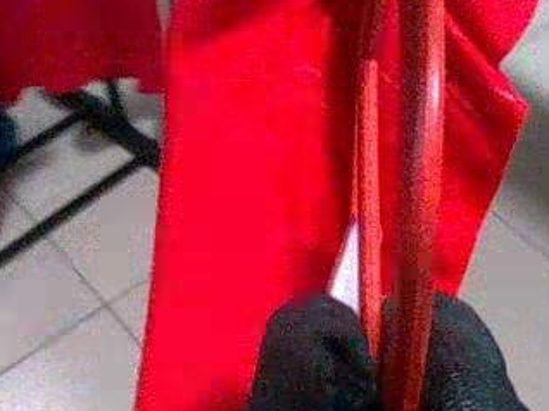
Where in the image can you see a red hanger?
(401,161)

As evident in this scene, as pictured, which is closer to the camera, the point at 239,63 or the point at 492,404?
the point at 492,404

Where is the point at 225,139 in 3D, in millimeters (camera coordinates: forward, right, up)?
(138, -10, 13)

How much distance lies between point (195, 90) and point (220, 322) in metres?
0.047

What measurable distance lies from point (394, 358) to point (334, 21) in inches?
3.66

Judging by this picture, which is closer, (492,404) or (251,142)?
(492,404)

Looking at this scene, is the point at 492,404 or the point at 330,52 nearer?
the point at 492,404

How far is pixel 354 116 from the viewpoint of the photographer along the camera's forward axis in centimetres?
14.0

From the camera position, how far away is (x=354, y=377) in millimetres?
69

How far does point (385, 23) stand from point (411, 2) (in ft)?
0.237

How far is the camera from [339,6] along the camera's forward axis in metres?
0.142

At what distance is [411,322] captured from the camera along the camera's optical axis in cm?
6.4

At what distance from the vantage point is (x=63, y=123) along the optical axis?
1067 mm

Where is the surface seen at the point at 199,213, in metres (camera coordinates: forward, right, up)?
(0.132, -0.014, -0.002)

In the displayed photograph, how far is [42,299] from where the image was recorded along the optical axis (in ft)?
2.960

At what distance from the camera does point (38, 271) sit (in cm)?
92.7

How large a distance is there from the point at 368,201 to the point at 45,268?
869 millimetres

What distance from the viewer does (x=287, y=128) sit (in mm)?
140
